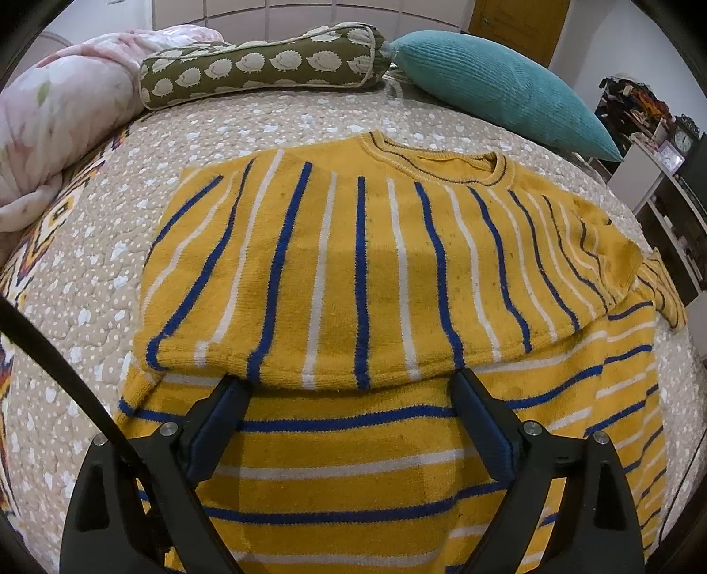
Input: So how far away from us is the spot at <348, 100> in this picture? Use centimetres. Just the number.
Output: 30.0
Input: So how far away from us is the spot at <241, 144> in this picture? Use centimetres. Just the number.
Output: 22.9
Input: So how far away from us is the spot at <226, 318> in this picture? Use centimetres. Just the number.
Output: 11.0
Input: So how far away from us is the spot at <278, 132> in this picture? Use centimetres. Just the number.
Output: 24.5
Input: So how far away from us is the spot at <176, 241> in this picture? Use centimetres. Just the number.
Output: 13.1
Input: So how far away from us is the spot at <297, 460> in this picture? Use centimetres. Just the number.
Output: 9.3
